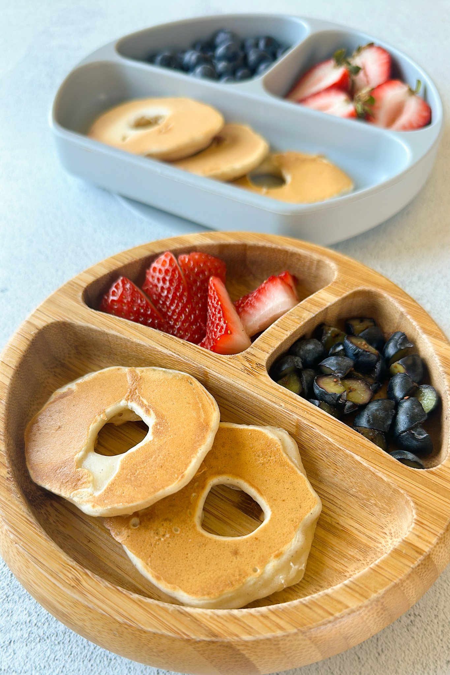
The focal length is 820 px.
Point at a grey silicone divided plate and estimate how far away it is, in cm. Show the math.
Position in the image: (259, 108)
Endpoints: (54, 103), (432, 157)
Apparent size = sqrt((432 - 54)**2 + (157 - 103)**2) = 382 px
True size ~ 21.4 cm
Depth = focal length * true size / apparent size = 820 * 21.4 / 382 = 45.9 cm
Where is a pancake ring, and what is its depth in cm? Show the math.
Position in the image: (228, 555)
Endpoints: (151, 581), (303, 468)
Apparent size = sqrt((303 - 151)**2 + (581 - 468)**2) = 189 px
True size ~ 6.6 cm
Depth = focal length * true size / apparent size = 820 * 6.6 / 189 = 28.6 cm
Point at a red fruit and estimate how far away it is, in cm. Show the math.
Position in the image: (173, 298)
Endpoints: (155, 260), (195, 343)
Apparent size = sqrt((195 - 155)**2 + (343 - 260)**2) = 92 px
True size ~ 4.0 cm
Depth = focal length * true size / apparent size = 820 * 4.0 / 92 = 35.7 cm
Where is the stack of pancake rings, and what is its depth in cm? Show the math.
Position in the image: (177, 483)
Endpoints: (49, 400), (304, 566)
Apparent size = sqrt((304 - 49)**2 + (566 - 400)**2) = 304 px
True size ~ 10.9 cm
Depth = focal length * true size / apparent size = 820 * 10.9 / 304 = 29.4 cm
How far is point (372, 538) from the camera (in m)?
0.296
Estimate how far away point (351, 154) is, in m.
0.463
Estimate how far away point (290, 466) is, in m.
0.299
